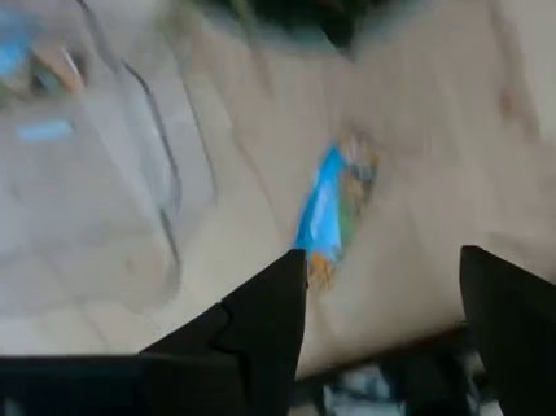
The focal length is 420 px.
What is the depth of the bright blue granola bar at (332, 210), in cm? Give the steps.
Real size ≈ 4.3 cm
Opposite edges: (305, 201), (358, 220)
Size in the image = √((358 − 305)² + (220 − 201)²) = 56 px
Depth = focal length × real size / size in the image = 420 × 4.3 / 56 = 32.2 cm
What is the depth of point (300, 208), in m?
0.316
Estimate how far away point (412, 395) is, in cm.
29.2
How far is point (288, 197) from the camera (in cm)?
31.5
